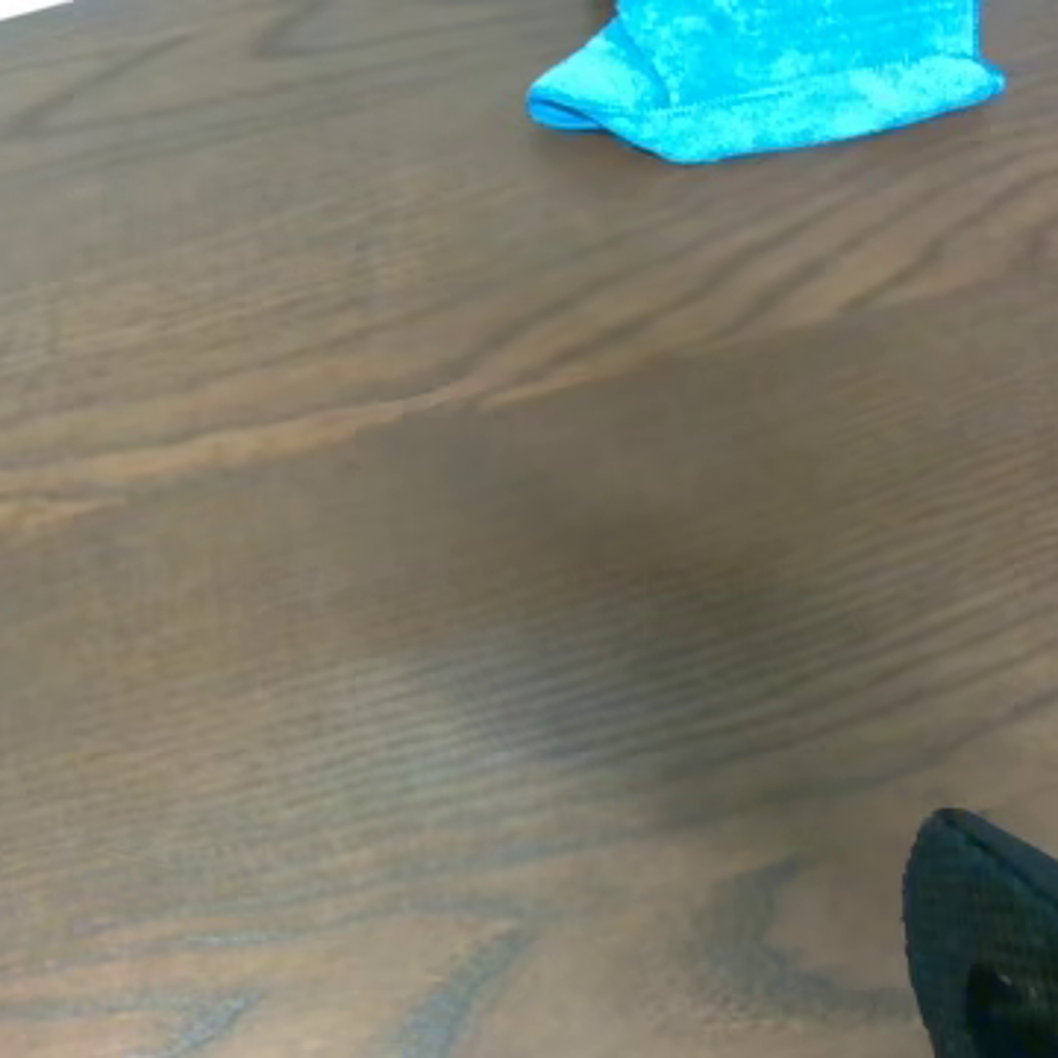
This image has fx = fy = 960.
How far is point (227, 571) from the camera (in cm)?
34.2
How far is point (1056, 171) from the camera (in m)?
0.38
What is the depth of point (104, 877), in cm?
29.4
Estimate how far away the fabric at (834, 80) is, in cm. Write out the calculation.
Real size ≈ 19.1 cm
Opposite edges: (539, 80), (1003, 80)
Size in the image = 1003 − 539 = 464 px
Depth = focal length × real size / size in the image = 960 × 19.1 / 464 = 39.5 cm
